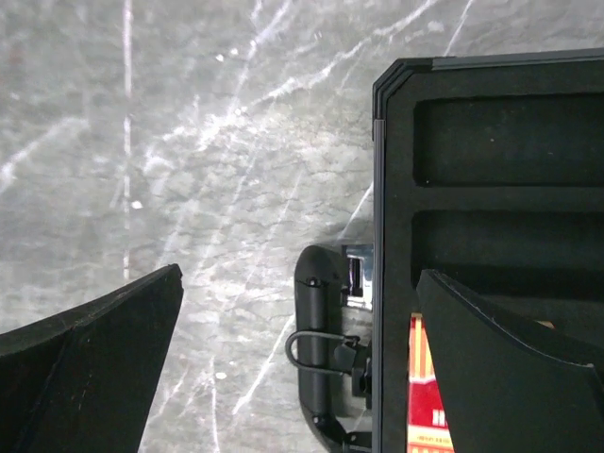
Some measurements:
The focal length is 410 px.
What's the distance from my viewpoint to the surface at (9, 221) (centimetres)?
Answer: 34.2 centimetres
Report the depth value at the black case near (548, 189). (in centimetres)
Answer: 17.6 centimetres
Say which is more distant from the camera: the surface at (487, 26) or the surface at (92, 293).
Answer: the surface at (92, 293)
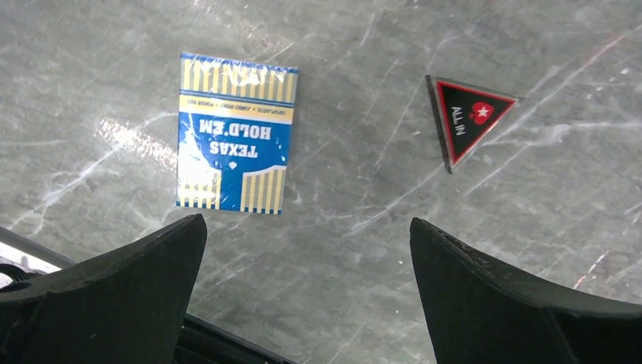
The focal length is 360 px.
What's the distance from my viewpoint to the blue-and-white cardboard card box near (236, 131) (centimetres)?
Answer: 21.1 centimetres
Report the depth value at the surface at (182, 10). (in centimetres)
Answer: 20.7 centimetres
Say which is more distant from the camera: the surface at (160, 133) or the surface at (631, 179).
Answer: the surface at (631, 179)
